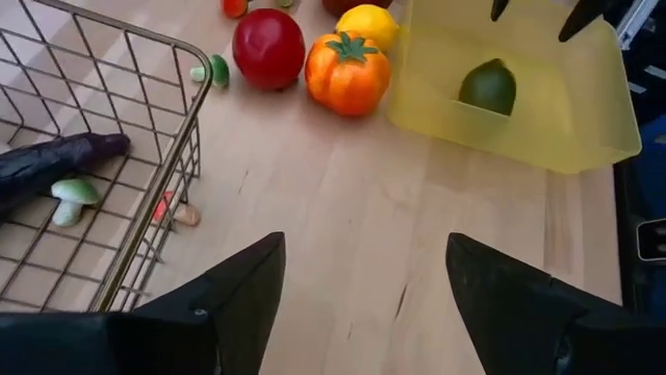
[request] Of the two, the surface at column 578, row 207 and the surface at column 336, row 104, which one is farther back?
[reply] the surface at column 578, row 207
[request] Of the two, the surface at column 39, row 277 and the surface at column 272, row 115, which one is farther back?
[reply] the surface at column 272, row 115
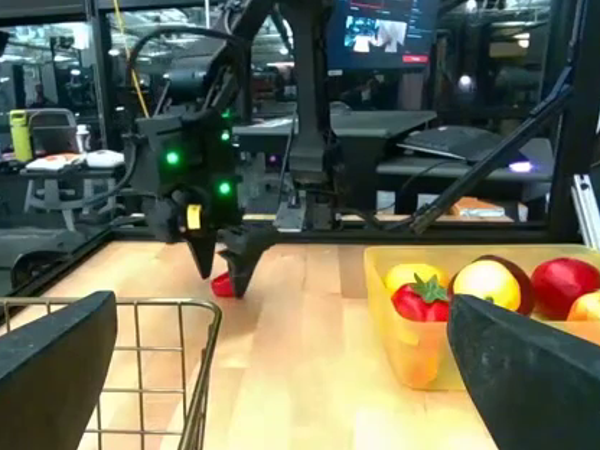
[request] Of the two, the surface at column 36, row 166 and the surface at column 331, row 201, which one is farther back?
[reply] the surface at column 36, row 166
[request] Of the two, the surface at column 199, row 221 and the surface at column 489, row 418, which one is farther back?
[reply] the surface at column 199, row 221
